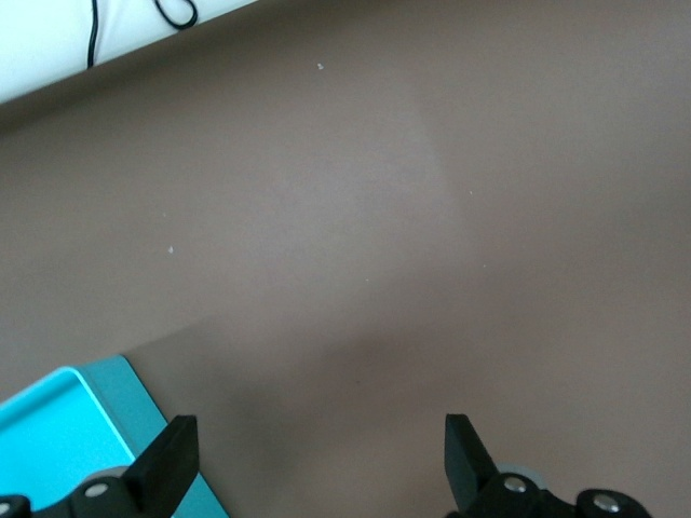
Q1. depth of the tray at pixel 54,433
A1. 48.4 cm.

Q2. Looking at this photo, what's the depth of the surface at 623,165?
A2. 49.3 cm.

Q3. Tell me how far into the scene the surface at 233,440 sits, measured from the camera.
A3. 49.6 cm.

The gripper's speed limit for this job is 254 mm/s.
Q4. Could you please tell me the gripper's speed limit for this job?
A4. The speed limit is 254 mm/s.

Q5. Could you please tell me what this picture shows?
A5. It shows a mostly bare brownish-grey surface with two black gripper fingers and part of a bright blue container along the bottom.

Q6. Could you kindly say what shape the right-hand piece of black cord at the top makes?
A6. It curves into a U-shaped loop.

Q7. What depth would a depth sensor at the camera report for the surface at 260,423?
A7. 49.7 cm.

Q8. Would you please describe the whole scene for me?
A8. A plain brownish-grey surface with a few tiny pale specks fills most of the view. A bright blue open container is partly visible at the lower left, and black gripper fingers reach in from the bottom on both sides. At the upper left there is a white area with pieces of black cord or cable on it.

